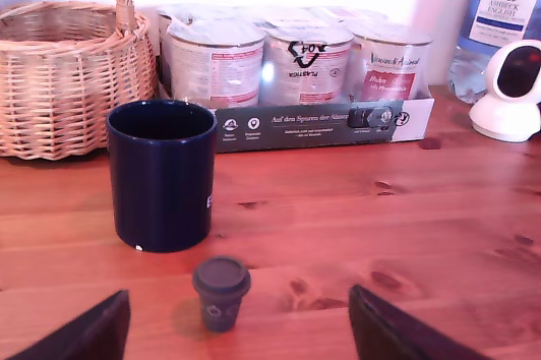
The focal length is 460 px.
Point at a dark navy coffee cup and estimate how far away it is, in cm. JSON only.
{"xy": [165, 151], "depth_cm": 31.4}
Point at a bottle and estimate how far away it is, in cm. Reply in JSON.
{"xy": [503, 12], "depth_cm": 60.7}
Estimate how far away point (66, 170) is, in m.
0.464
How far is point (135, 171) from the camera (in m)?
0.325
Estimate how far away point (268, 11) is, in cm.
58.7
